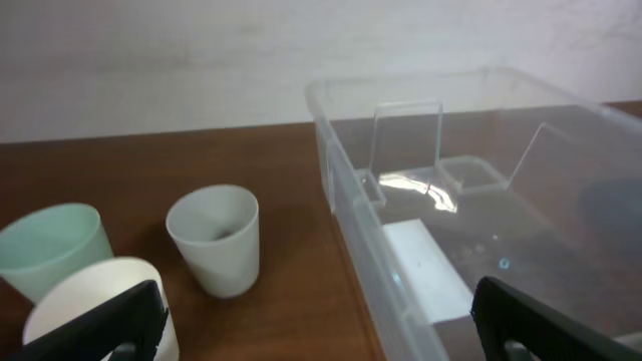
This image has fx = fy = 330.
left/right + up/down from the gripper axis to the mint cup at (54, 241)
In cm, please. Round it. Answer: left 25 centimeters and down 11 centimeters
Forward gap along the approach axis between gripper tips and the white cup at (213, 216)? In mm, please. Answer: 201 millimeters
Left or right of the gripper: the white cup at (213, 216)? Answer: left
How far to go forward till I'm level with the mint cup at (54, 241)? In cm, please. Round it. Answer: 17 centimeters
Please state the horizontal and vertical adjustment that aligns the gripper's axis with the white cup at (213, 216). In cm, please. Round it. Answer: left 11 centimeters and down 10 centimeters
